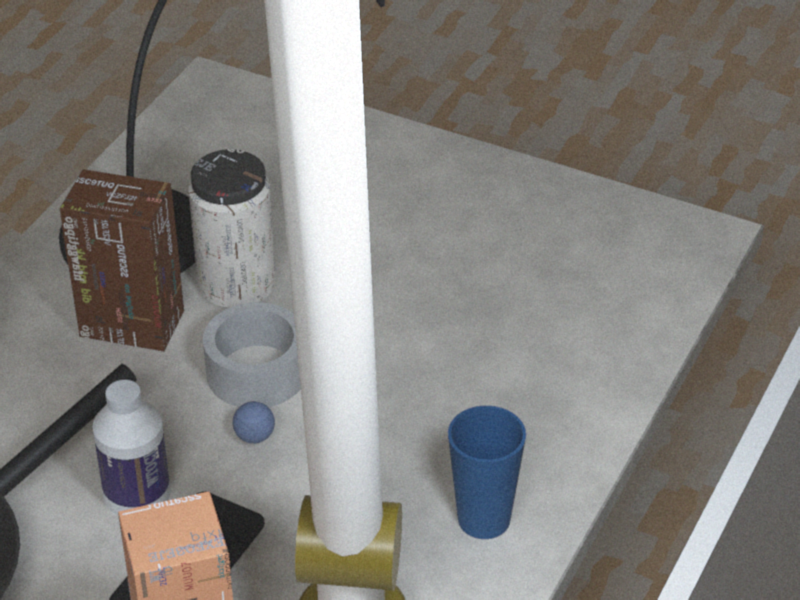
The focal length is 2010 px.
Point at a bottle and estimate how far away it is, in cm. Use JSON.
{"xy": [130, 450], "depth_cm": 176.6}
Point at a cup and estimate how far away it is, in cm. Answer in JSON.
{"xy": [485, 468], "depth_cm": 172.8}
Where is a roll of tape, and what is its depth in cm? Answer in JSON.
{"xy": [249, 333], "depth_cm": 198.0}
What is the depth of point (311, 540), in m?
1.611
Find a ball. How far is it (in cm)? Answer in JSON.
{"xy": [253, 422], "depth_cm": 186.7}
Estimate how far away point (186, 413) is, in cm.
192.4
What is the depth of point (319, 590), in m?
1.672
